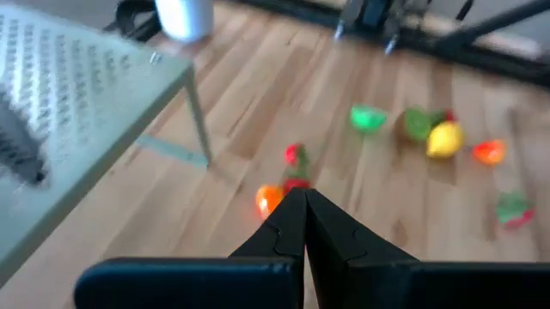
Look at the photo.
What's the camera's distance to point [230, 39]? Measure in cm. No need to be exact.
53
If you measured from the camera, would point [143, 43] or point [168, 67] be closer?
point [168, 67]
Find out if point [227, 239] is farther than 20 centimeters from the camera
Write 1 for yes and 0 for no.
1
